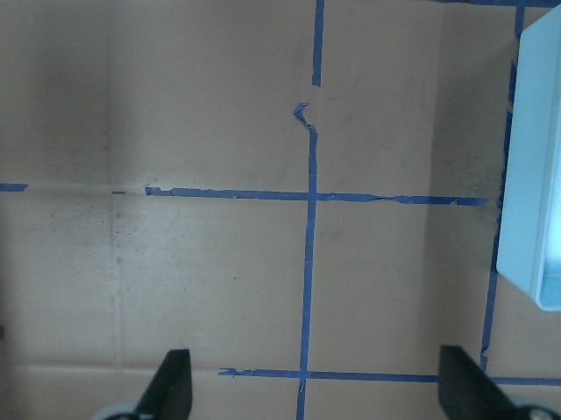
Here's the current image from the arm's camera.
distance camera to the point at column 442, row 181 = 19.9 inches
distance from camera to the point at column 404, row 387 = 21.4 inches
distance camera to the point at column 305, row 19 = 18.9 inches
distance camera to the point at column 31, row 332 = 21.2 inches
the point at column 437, row 144 z distance from camera = 19.7 inches
